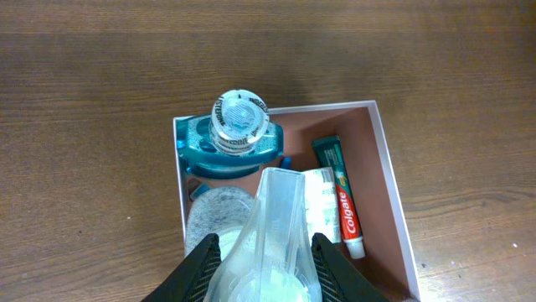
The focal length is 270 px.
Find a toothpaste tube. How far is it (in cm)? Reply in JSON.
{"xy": [327, 146], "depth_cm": 33.7}
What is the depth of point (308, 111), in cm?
25.7
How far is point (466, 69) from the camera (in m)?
0.43
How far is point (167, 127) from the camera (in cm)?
31.2
